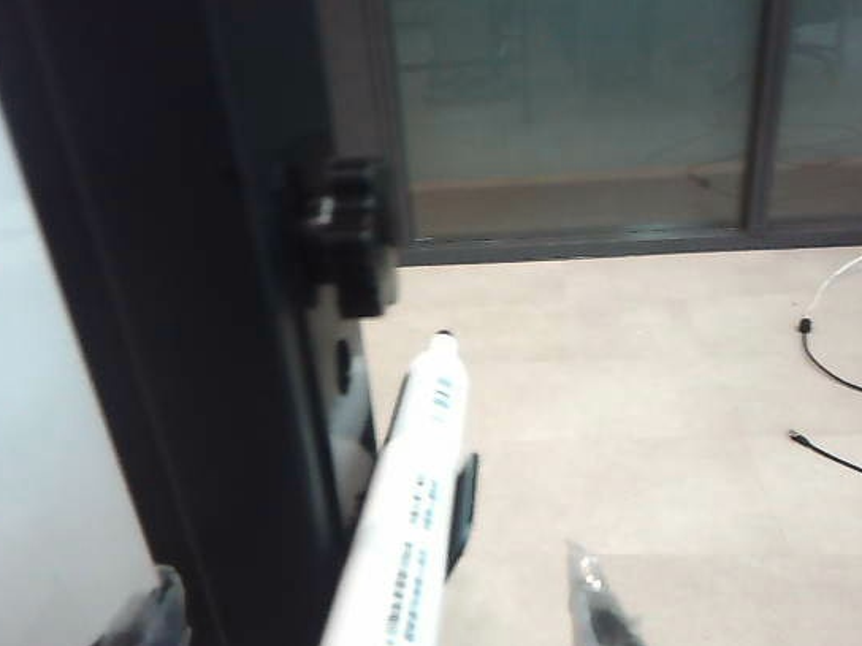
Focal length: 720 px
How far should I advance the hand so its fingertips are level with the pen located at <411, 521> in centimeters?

1.6

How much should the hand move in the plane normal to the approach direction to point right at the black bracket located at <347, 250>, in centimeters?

left 0.3 / up 4.2

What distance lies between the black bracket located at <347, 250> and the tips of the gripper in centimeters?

4.5

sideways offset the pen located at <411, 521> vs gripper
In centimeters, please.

right 0.4

